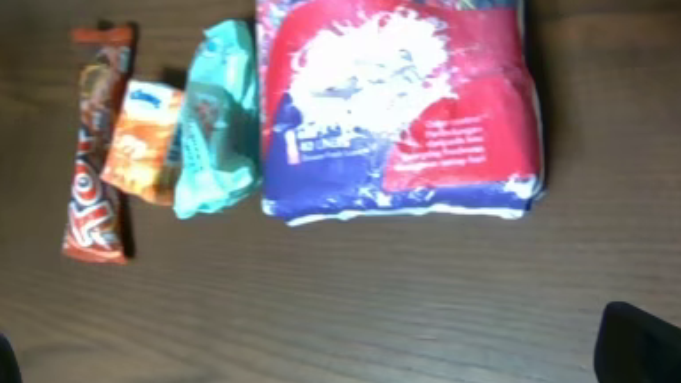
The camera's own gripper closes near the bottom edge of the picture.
Tell me which way, left or right, the TCP should go for the small orange packet at (142,162). Use a full sentence. Answer: From the hand's current position, the small orange packet at (142,162) is to the left.
how far forward along the gripper's pointing direction is the small orange packet at (142,162) relative to the finger tips
I need it in centimetres. Use a full sentence. Answer: To be level with the small orange packet at (142,162), the gripper must still advance 25.9 cm.
